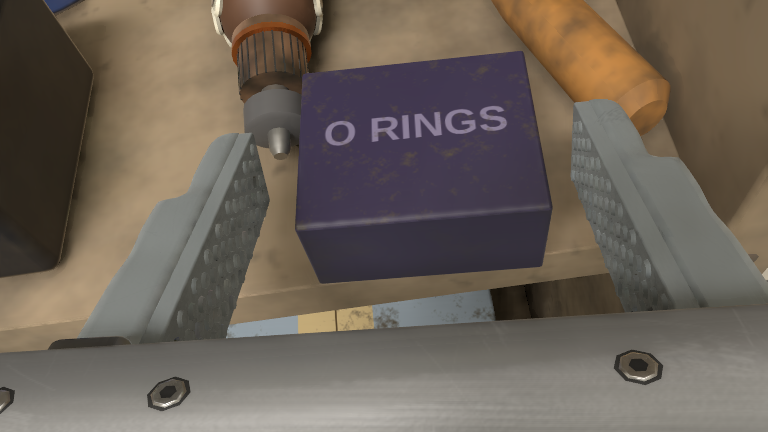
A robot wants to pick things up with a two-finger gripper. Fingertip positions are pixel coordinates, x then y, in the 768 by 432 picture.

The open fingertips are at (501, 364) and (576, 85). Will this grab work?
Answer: No

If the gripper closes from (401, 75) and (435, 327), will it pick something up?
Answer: Yes

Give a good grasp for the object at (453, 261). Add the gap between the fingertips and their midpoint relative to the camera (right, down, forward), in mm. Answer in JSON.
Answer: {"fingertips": [[278, 195], [573, 172]], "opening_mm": 82, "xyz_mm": [11, -9, 186]}

